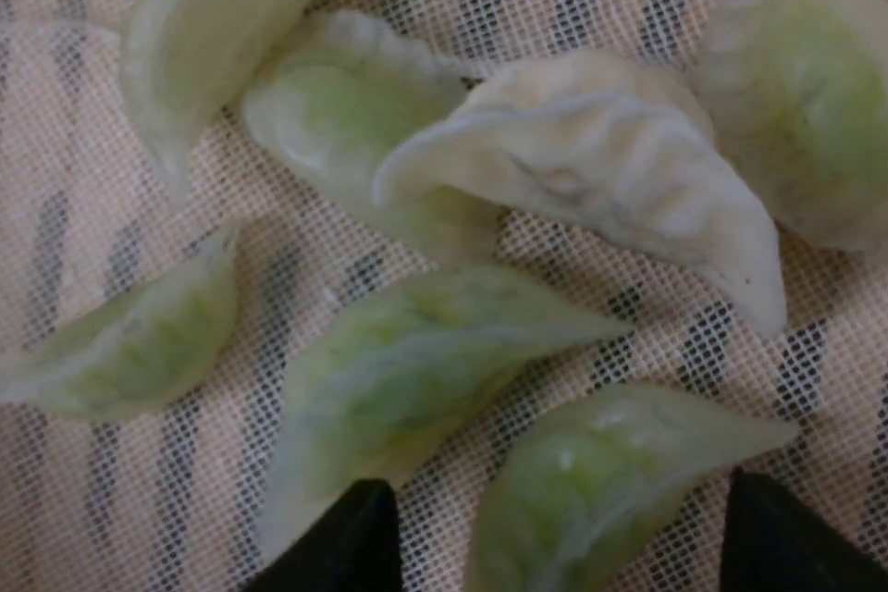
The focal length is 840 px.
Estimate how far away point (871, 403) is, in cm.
11.5
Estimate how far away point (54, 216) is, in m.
0.139
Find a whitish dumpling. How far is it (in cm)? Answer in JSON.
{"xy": [605, 466], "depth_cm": 10.8}
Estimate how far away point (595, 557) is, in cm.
10.8
